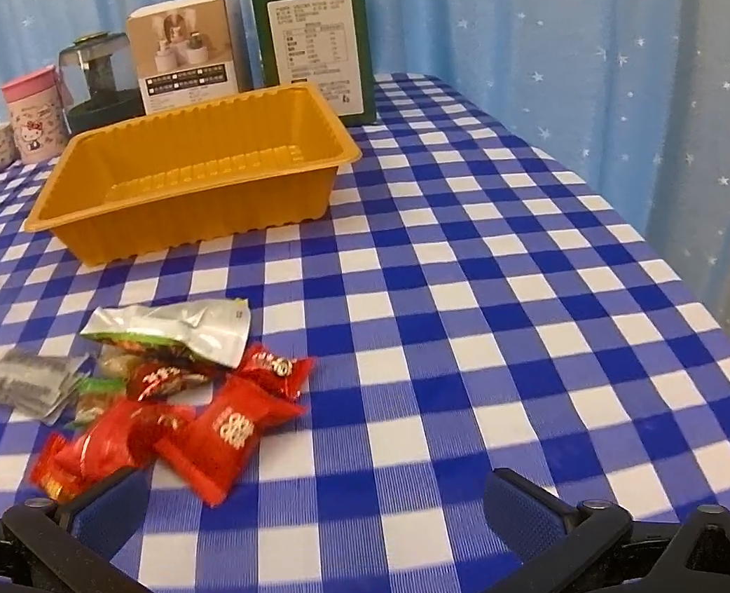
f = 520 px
Which is at less depth: the pink tumbler at [35, 121] or the worktop at [457, 296]?
Answer: That would be the worktop.
From this vantage point, how far off is the green carton at [313, 36]? Measure in cm.
Answer: I'd say 54.3 cm.
Figure out the depth difference between the beige carton at [190, 51] and the closer pixel [230, 587]
Measure in cm.
Answer: It's 40.7 cm farther away.
I need the actual distance from the worktop at [457, 296] to the beige carton at [190, 51], not the on-screen one. Measure in cm.
Answer: About 49.5 cm.
Kindly provide the distance between the green carton at [313, 36] and the pink tumbler at [35, 121]. Measure in cm.
Answer: It comes to 44.7 cm.
Estimate depth: pixel [400, 499]. Measure in cm.
Answer: Around 22.5 cm.
Need depth of pixel [726, 329] from the camera. Measure in cm.
Answer: Maybe 100.4 cm.
Range to pixel [516, 359]? Measure in cm.
Answer: That's 29.4 cm.
